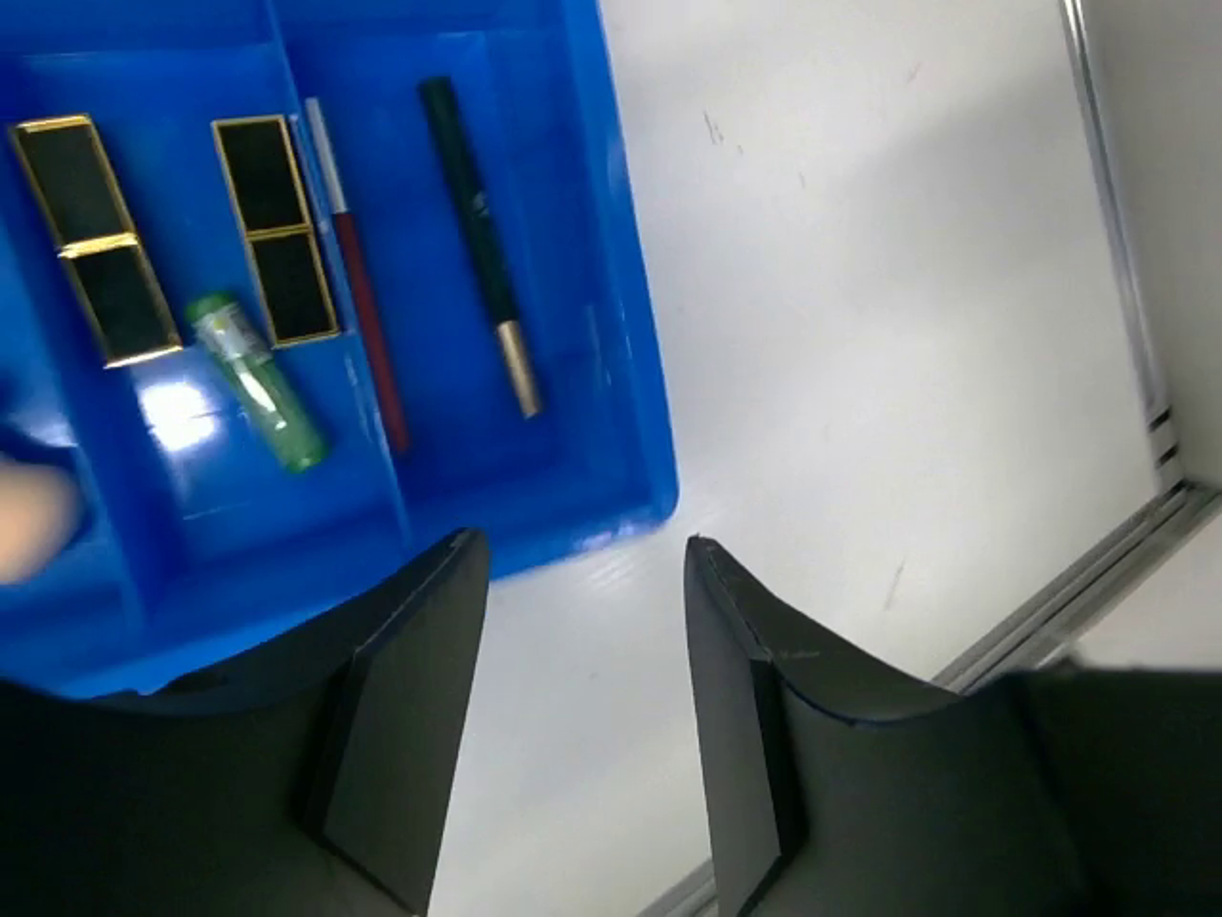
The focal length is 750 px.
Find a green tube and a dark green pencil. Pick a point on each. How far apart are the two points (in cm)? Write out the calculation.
Green tube: pixel (258, 383), depth: about 26.1 cm
Dark green pencil: pixel (478, 249), depth: about 29.2 cm
Difference across the image: about 9.0 cm
Depth difference = 29.2 - 26.1 = 3.1 cm
Straight-line distance = sqrt(difference across the image^2 + depth difference^2) = sqrt(9.0^2 + 3.1^2) = 9.5 cm
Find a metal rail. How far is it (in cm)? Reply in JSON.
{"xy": [1127, 289], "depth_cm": 46.9}
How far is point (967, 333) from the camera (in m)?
0.415
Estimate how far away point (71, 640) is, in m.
0.230
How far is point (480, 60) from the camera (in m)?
0.288
